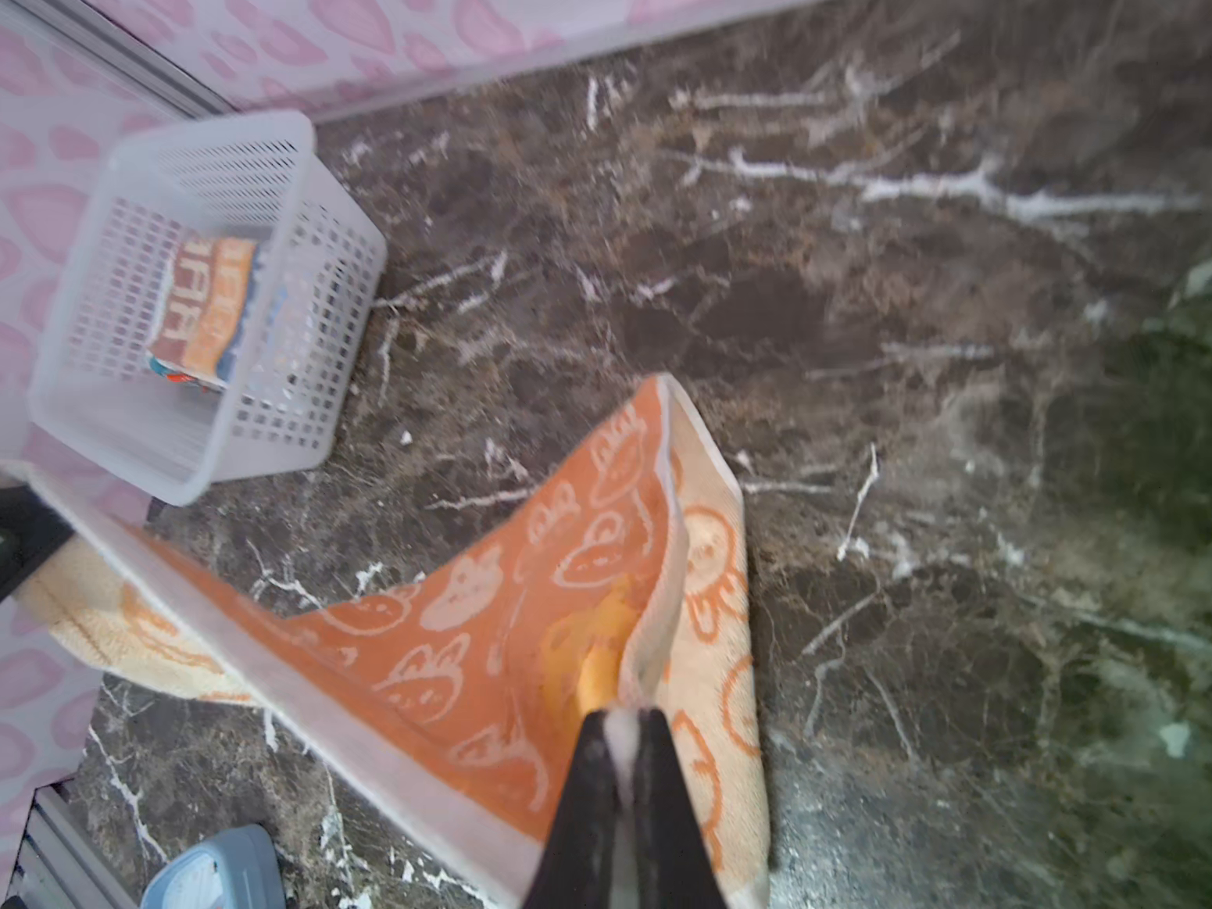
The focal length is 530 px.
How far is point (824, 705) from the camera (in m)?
0.251
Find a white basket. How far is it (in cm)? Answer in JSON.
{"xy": [225, 174], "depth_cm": 46.9}
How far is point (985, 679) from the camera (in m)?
0.226
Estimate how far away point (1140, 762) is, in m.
0.200
